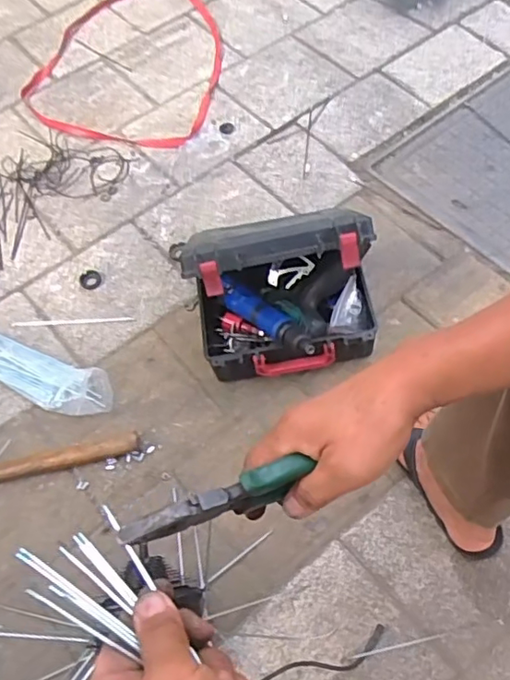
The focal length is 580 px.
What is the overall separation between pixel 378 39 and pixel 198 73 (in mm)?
420

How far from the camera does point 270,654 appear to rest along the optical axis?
733mm

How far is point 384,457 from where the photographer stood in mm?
382

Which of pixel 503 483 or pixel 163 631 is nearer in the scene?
pixel 163 631

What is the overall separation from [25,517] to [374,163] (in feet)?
3.11

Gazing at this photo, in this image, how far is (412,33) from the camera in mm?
1426

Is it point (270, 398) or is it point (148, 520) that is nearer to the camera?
point (148, 520)

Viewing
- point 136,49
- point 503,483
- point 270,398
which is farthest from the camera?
point 136,49

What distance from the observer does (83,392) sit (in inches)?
38.50

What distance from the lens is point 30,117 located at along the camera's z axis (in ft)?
4.54

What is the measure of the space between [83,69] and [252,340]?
874 millimetres

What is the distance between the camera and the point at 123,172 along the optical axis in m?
1.27

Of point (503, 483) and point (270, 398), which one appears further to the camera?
point (270, 398)

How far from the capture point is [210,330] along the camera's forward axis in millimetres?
990

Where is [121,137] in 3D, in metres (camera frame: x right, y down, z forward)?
(-0.275, -0.418, 1.330)

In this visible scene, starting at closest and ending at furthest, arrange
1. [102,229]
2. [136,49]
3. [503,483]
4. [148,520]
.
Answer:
[148,520], [503,483], [102,229], [136,49]

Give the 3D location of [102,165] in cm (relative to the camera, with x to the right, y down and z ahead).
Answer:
(-30.4, -34.6, 128.2)

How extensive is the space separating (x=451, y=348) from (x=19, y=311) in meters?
0.91

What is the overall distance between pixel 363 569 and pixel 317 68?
3.630 ft

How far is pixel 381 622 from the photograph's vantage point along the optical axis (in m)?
0.74

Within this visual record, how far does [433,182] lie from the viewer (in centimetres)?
120.4

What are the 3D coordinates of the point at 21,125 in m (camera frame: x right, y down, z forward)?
(-0.489, -0.443, 1.367)

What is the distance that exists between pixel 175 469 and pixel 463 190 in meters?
0.80
